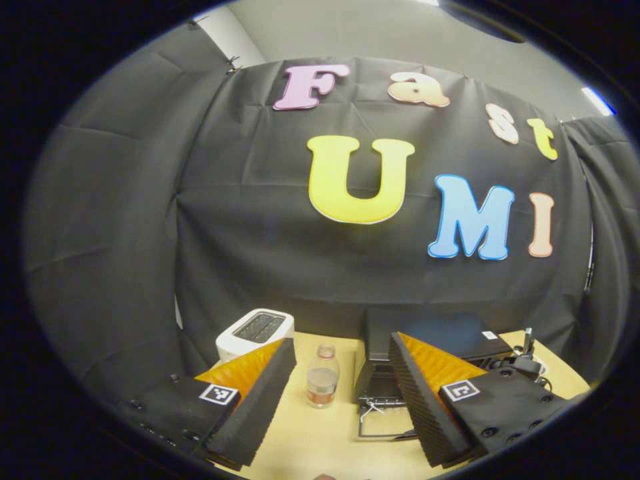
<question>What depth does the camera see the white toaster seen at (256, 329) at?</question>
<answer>About 445 millimeters</answer>
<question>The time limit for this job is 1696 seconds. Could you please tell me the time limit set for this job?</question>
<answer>The time limit for this job is 1696 seconds.</answer>
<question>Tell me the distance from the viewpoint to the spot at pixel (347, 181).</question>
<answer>About 670 millimeters</answer>
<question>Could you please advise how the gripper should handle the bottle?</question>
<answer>Please grip it gently around the middle and keep it upright so that it isn't crushed or tipped over.</answer>
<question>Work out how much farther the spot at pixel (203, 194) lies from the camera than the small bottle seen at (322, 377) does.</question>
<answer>About 400 millimeters</answer>
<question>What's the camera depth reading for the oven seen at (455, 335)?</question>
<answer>About 371 millimeters</answer>
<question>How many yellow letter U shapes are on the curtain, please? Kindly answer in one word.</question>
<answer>One</answer>
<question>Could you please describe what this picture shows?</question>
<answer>A fisheye view shows two gripper jaws over a light wooden table with a clear bottle, a white appliance and a black oven-like box, in front of a black curtain decorated with colourful letters.</answer>
